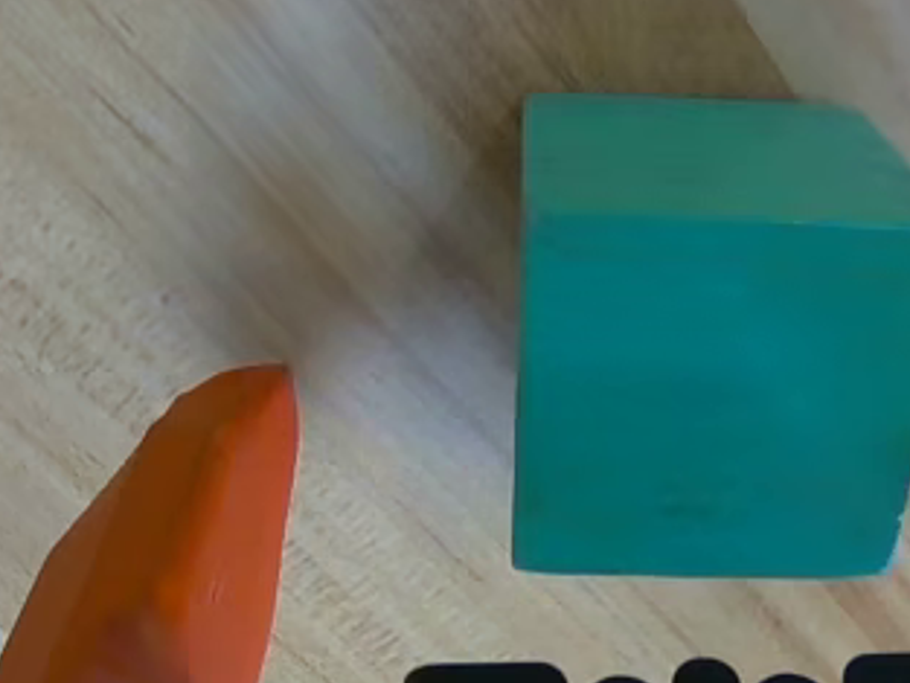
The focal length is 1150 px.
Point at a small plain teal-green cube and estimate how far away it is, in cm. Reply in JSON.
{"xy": [739, 265], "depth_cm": 10.6}
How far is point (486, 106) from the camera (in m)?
0.138
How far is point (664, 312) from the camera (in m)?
0.108
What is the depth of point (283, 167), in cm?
14.1
